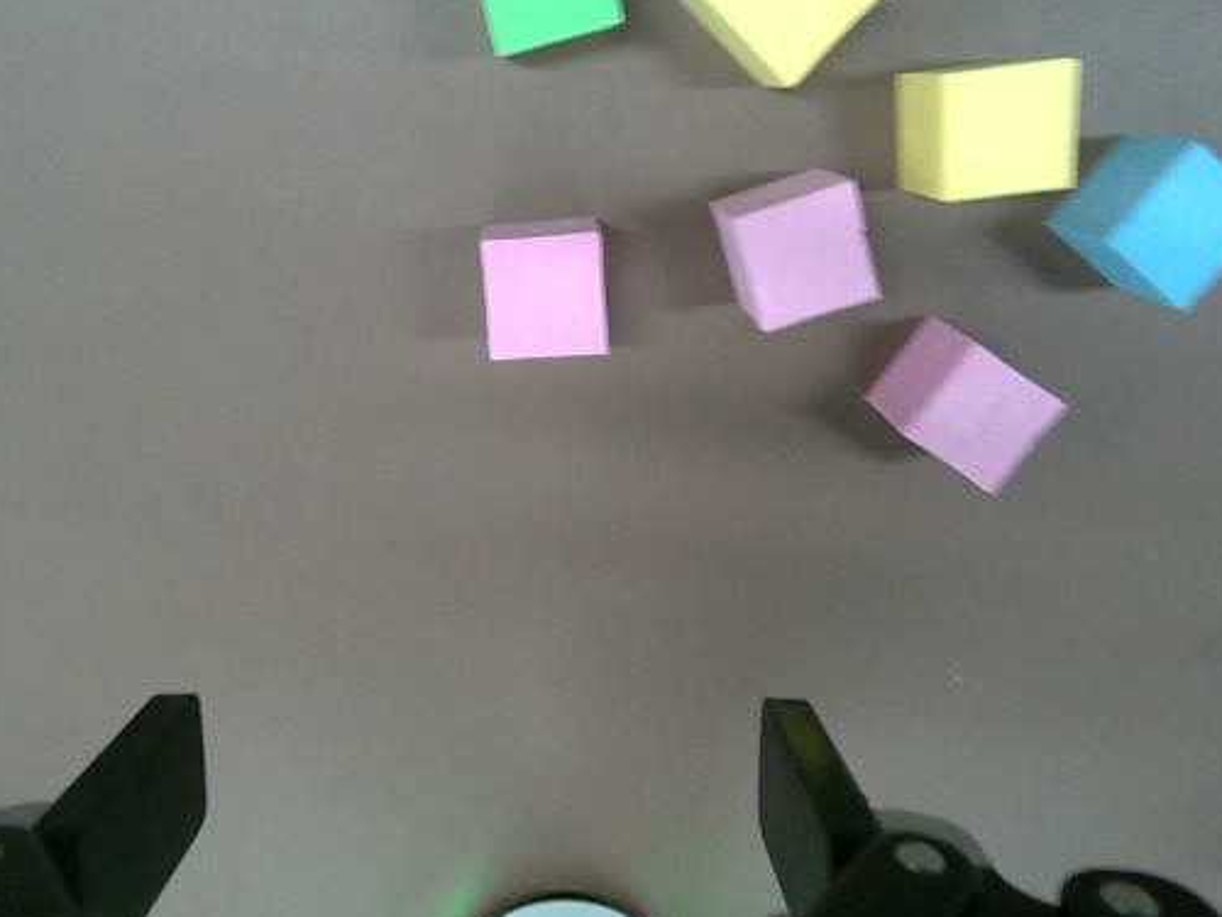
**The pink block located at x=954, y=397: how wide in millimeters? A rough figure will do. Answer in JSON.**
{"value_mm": 60}

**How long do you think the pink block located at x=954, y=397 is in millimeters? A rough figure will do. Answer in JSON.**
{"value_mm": 86}

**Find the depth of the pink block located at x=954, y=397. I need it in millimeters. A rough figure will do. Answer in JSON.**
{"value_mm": 493}

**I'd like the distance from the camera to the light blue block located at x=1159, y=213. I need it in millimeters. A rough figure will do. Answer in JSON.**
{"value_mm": 462}

